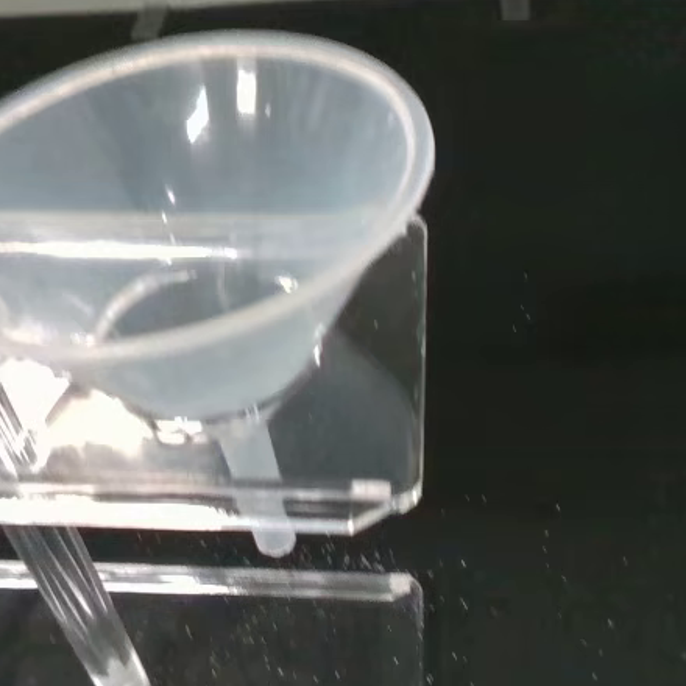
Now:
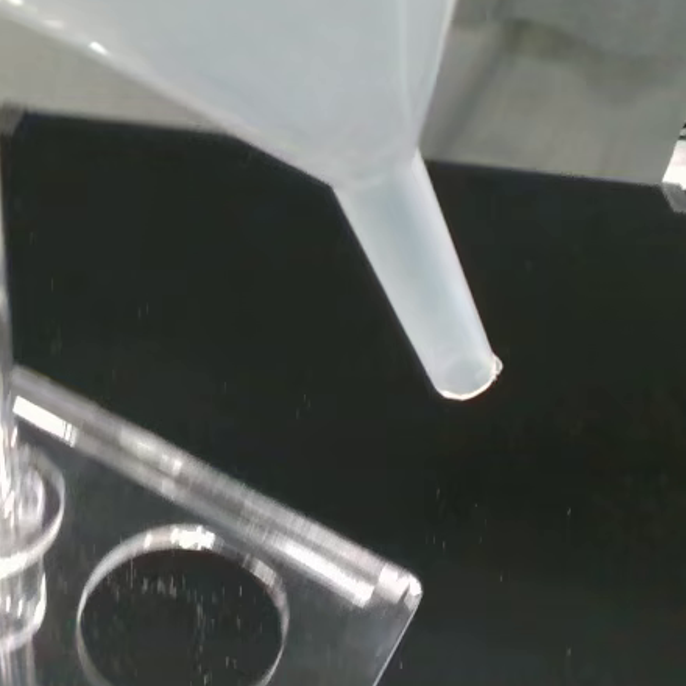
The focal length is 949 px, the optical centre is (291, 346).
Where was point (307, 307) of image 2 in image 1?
[516, 198]
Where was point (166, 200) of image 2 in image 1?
hidden
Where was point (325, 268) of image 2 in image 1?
[533, 144]
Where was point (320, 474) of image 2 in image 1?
[554, 417]
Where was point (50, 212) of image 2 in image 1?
hidden
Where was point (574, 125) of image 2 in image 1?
out of view
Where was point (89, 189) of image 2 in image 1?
hidden
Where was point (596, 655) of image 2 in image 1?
out of view
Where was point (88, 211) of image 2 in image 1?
hidden
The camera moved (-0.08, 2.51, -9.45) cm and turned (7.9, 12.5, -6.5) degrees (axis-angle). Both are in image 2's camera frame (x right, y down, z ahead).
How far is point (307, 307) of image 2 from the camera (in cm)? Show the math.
Match in image 1: (516, 198)
Lens distortion: small
Without the rotation = (516, 198) rotated by (-7.9, -12.5, 6.5) degrees = (311, 346)
Parallax in y = 346 - 307 = 39 px
Pixels from centre = 346 - 346 = 0 px
Depth = (focal length * move down - pixels from centre * move ahead) / parallax = (949 * 2.51 - 0 * (-9.45)) / 39 = (2381.99 - 0) / 39 = 2381.99 / 39 = 61.1 cm
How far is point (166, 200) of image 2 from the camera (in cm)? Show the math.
Match in image 1: hidden, so can't triangulate
Depth ~ 69.3 cm
